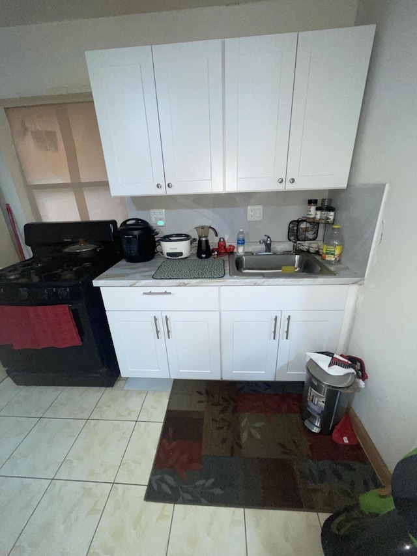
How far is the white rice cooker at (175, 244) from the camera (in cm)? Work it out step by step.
Opposite edges: (158, 242), (192, 242)
Real span ≈ 25.6 cm
Apparent span = 192 - 158 = 34 px
Focal length ≈ 230 px
Depth = focal length · real span / apparent span = 230 · 25.6 / 34 = 173.2 cm
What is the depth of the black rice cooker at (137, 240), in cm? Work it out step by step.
Opposite edges: (137, 218), (137, 263)
Real span ≈ 33.3 cm
Apparent span = 263 - 218 = 45 px
Depth = focal length · real span / apparent span = 230 · 33.3 / 45 = 170.2 cm
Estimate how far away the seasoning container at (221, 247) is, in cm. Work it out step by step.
Opposite edges: (221, 237), (221, 255)
Real span ≈ 14.4 cm
Apparent span = 255 - 237 = 18 px
Depth = focal length · real span / apparent span = 230 · 14.4 / 18 = 184.0 cm
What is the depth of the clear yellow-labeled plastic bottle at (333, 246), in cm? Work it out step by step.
Opposite edges: (337, 224), (329, 262)
Real span ≈ 27.3 cm
Apparent span = √((337 - 329)² + (262 - 224)²) = 39 px
Depth = focal length · real span / apparent span = 230 · 27.3 / 39 = 161.0 cm
